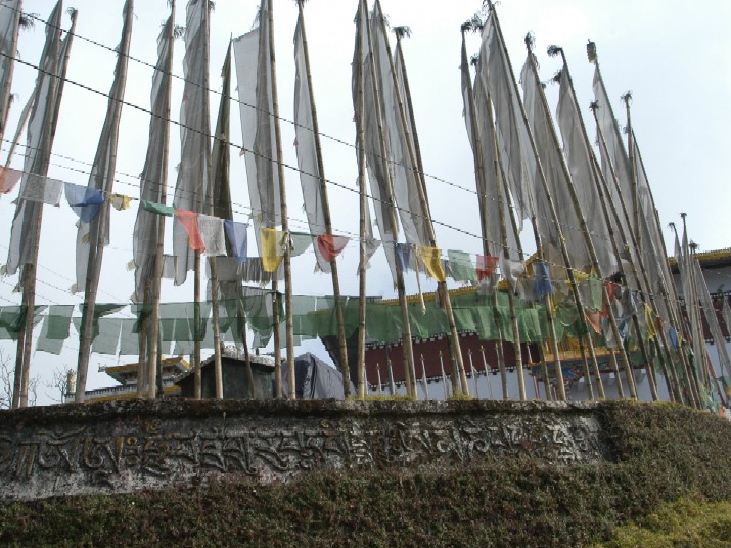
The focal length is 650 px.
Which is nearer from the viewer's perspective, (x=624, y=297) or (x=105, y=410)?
(x=105, y=410)

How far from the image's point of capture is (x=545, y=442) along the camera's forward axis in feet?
25.8

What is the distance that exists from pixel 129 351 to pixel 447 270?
205 inches

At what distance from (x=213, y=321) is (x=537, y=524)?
523 centimetres

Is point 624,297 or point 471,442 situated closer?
point 471,442

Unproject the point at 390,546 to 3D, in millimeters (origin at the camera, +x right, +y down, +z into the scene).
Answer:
(219, 2441, 5791)

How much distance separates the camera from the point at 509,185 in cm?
1241

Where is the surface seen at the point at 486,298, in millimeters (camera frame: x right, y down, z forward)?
(2174, 435, 11766)

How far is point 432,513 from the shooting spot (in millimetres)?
6285

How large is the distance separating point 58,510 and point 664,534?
5941 mm

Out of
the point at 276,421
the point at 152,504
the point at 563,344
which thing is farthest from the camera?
the point at 563,344

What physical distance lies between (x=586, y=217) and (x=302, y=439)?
8756 mm

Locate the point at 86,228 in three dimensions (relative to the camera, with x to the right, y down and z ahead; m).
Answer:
(-4.34, -0.71, 10.06)

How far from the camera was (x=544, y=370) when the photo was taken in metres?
11.8

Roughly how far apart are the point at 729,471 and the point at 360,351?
580cm

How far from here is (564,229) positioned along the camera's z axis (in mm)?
12354

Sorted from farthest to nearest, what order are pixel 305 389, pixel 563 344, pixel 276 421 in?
pixel 563 344, pixel 305 389, pixel 276 421

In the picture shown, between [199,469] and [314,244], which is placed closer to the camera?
[199,469]

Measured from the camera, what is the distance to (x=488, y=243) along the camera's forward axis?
1156cm

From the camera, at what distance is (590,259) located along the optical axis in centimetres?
1212

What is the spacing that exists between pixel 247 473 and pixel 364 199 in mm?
5481

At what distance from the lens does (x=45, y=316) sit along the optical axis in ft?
32.8

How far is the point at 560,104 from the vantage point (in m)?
14.0
